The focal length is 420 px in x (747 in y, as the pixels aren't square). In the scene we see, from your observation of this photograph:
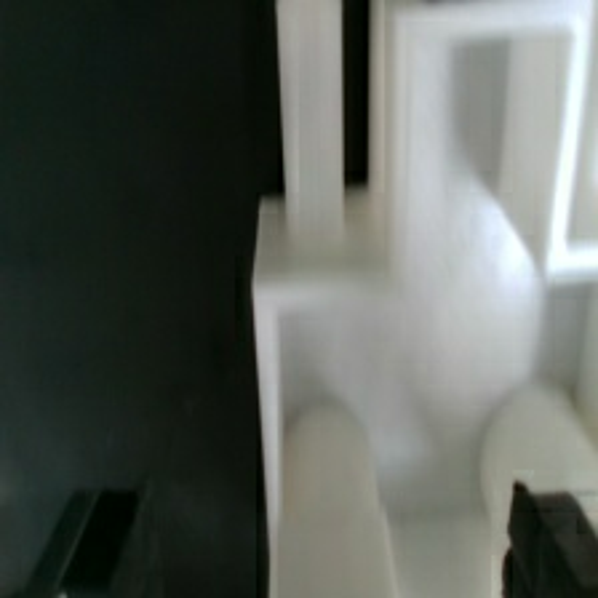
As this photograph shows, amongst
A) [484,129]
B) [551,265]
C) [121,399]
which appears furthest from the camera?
[121,399]

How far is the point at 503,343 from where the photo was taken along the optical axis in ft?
0.436

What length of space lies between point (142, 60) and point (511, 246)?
0.351 ft

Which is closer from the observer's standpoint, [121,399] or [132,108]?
[132,108]

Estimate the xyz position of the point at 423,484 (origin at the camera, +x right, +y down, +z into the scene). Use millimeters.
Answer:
(41, 37, 145)

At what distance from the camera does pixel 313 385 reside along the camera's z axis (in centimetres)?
13.1

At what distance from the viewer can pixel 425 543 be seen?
141 millimetres

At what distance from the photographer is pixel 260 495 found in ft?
0.488

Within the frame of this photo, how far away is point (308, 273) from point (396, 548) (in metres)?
0.073

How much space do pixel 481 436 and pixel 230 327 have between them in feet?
0.283

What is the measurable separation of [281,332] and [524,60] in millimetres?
75

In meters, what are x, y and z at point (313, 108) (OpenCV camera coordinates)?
(0.002, -0.025, 0.099)

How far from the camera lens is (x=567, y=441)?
123 millimetres

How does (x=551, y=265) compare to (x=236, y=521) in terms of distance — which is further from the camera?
(x=236, y=521)

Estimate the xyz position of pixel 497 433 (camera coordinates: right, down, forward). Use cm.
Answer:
(6.2, 2.5, 13.5)

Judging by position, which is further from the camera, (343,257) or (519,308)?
(519,308)

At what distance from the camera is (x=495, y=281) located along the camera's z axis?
12.7 cm

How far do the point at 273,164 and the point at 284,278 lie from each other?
1.14 inches

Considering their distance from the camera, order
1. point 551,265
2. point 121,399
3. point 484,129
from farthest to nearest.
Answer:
point 121,399, point 484,129, point 551,265

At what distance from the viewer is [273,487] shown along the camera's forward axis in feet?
0.371

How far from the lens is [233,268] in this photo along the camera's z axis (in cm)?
12.5

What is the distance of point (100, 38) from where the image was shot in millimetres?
108
